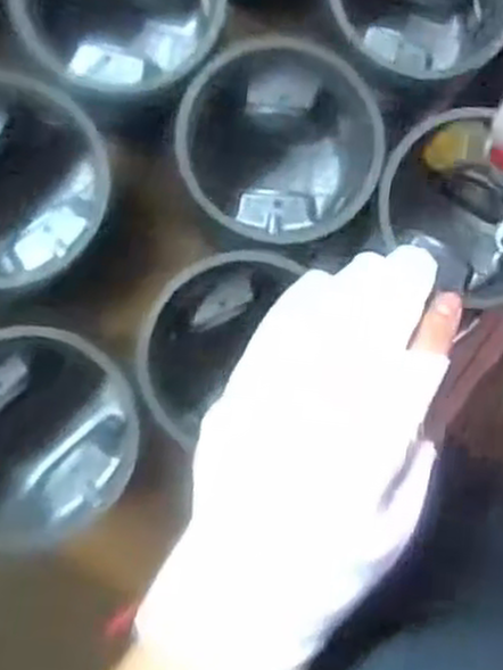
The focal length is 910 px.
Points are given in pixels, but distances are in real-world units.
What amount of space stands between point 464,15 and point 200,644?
1.091 feet

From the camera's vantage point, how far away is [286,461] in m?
0.376

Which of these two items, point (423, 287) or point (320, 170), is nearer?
point (423, 287)

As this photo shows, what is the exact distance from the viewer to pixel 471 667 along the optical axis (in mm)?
383

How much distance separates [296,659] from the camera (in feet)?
1.174

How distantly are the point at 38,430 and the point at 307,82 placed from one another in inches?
8.41

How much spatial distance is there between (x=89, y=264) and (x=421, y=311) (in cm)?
20.5

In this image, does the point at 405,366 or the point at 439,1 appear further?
the point at 439,1

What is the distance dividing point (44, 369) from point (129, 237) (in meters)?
0.089

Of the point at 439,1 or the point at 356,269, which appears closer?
the point at 356,269

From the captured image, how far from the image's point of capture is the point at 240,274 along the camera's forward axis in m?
0.414

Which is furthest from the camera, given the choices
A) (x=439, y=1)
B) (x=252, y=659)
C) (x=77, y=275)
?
(x=77, y=275)

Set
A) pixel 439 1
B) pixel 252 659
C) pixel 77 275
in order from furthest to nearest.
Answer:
pixel 77 275 → pixel 439 1 → pixel 252 659

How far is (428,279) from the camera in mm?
388

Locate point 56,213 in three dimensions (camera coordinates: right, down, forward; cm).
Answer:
(-8.7, -5.5, 41.7)

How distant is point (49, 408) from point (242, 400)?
5.00 inches

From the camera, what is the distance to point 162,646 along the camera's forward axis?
1.227 ft

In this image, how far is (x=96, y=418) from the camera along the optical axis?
18.32 inches

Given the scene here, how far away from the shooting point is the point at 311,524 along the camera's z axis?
0.368 metres

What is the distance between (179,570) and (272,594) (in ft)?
0.136

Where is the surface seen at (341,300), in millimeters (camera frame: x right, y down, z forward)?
(39, -15, 387)

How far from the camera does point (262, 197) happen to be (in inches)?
16.53

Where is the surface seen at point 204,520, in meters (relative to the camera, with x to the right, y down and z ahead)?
(-0.019, 0.076, 0.385)
